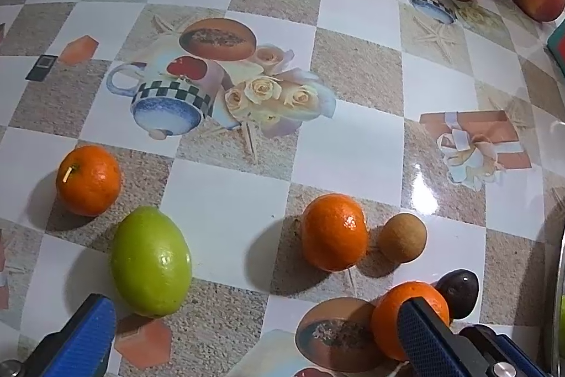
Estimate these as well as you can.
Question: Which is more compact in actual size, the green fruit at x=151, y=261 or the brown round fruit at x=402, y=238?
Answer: The brown round fruit

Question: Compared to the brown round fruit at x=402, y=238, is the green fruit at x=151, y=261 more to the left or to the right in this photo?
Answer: Left

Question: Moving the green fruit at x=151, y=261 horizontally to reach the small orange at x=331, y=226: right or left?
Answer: Right

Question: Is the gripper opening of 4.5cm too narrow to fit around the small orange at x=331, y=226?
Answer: No

